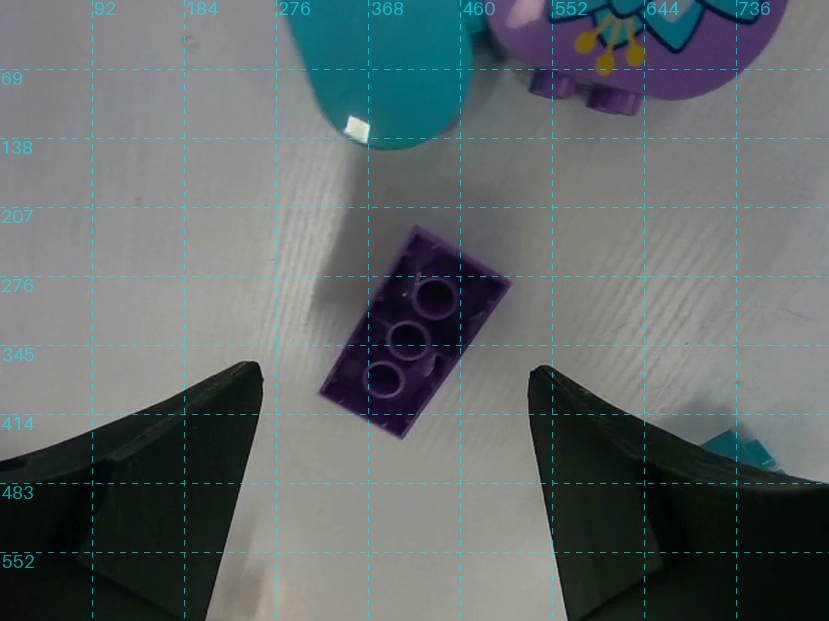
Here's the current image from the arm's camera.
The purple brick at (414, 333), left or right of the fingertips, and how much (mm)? Right: 7 mm
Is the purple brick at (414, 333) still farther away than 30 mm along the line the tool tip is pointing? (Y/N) N
